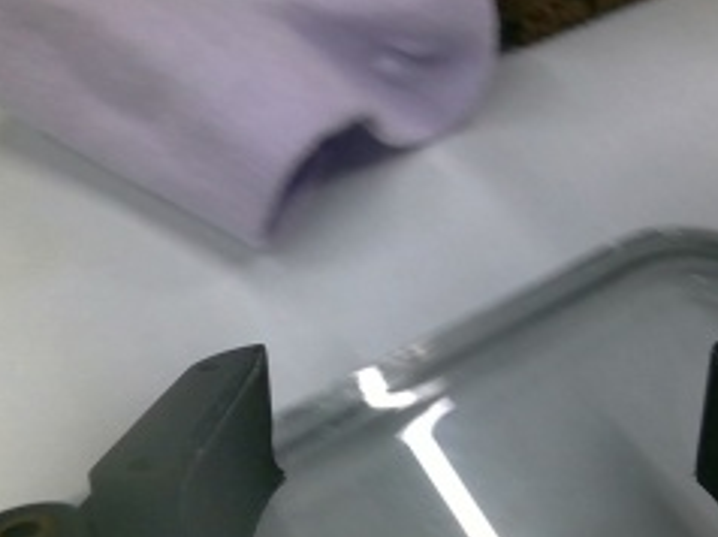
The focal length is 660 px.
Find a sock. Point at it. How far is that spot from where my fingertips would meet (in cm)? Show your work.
Where the fingertips would meet: at (479, 384), depth ≈ 11.2 cm
Sock: at (245, 76), depth ≈ 13.2 cm
Ahead = object depth - fingertip depth = 13.2 - 11.2 = 2.0 cm
Right of the fingertips ≈ -4.5 cm
Down from the fingertips ≈ -6.1 cm
Total distance = sqrt(ahead^2 + right^2 + down^2) = sqrt(2.0^2 + (-4.5)^2 + (-6.1)^2) = 7.8 cm
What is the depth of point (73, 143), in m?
0.145
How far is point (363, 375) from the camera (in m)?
0.127
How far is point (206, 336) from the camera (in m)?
0.132
